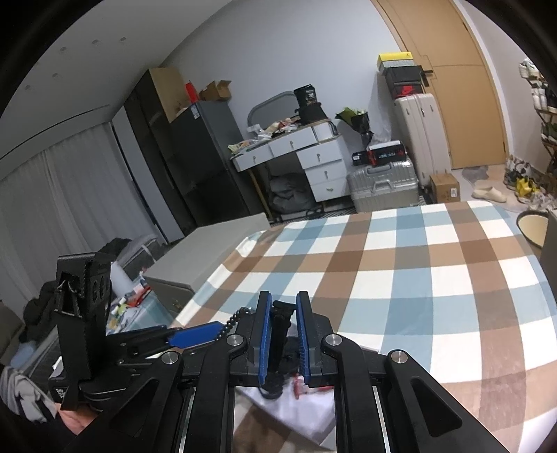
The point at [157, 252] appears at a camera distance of 1.601 m.
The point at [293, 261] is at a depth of 0.468 m.
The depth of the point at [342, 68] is 1.413 m.
